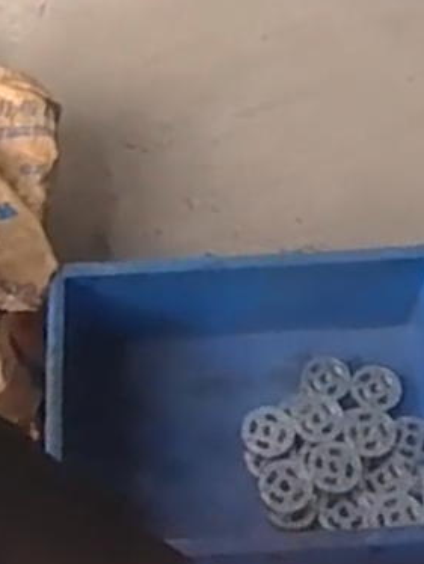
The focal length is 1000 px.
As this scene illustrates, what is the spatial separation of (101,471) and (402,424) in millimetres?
309

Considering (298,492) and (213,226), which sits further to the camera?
(213,226)

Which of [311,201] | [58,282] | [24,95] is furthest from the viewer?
[311,201]

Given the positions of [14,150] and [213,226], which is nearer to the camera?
[14,150]

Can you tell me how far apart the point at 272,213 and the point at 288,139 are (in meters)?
0.10

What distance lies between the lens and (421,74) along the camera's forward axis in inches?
51.65

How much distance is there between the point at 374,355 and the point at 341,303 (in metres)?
0.07

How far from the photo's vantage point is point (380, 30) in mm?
1353

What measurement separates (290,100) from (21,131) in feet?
1.21

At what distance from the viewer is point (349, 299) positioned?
3.519 ft

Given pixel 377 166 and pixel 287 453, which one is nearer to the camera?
pixel 287 453

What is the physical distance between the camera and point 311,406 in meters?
1.03

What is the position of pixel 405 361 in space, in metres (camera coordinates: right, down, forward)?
(0.207, 0.085, 1.089)

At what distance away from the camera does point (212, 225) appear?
1.20 m

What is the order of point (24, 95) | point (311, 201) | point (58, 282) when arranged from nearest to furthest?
point (58, 282), point (24, 95), point (311, 201)

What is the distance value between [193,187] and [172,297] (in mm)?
230

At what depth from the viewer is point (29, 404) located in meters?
0.95

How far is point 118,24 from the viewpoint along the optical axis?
1356 millimetres

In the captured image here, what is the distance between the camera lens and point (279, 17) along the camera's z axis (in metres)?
1.34

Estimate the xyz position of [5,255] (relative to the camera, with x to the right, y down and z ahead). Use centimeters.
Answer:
(-19.7, -2.5, 94.8)

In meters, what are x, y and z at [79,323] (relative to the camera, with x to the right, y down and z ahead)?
(-0.133, 0.041, 1.003)

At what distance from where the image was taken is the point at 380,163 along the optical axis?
4.082 feet

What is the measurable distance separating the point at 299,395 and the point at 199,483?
13.9cm
